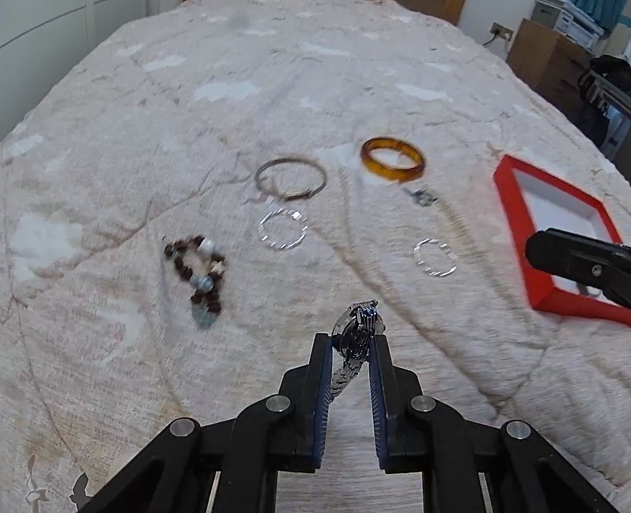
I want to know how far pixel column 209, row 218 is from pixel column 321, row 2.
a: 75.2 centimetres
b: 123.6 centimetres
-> b
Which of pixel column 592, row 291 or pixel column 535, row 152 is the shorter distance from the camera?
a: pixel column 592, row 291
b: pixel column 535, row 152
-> a
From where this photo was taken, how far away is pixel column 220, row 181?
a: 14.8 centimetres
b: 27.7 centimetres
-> b
